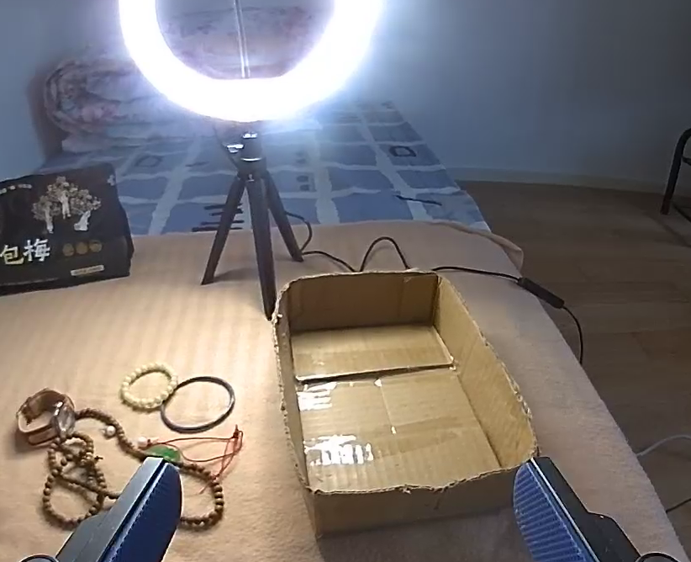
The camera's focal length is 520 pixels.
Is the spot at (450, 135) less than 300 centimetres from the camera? yes
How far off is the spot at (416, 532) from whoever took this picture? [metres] about 0.340 metres
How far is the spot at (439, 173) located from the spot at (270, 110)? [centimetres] about 59.6 centimetres
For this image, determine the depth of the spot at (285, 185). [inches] about 38.5 inches
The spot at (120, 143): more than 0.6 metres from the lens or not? yes
